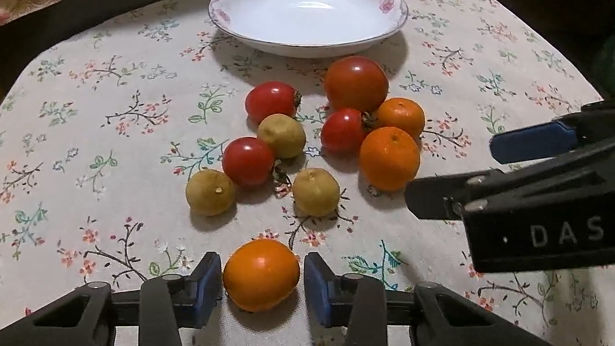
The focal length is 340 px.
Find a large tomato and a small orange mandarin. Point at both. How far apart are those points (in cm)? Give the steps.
Large tomato: pixel (356, 84), depth ≈ 20.5 cm
Small orange mandarin: pixel (261, 272), depth ≈ 14.0 cm
Offset across the image ≈ 11.6 cm
Depth offset = 20.5 − 14.0 = 6.5 cm
Distance = √(offset across the image² + depth offset²) = √(11.6² + 6.5²) = 13.3 cm
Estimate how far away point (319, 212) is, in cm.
17.7
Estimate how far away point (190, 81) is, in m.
0.265
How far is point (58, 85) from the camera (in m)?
0.283
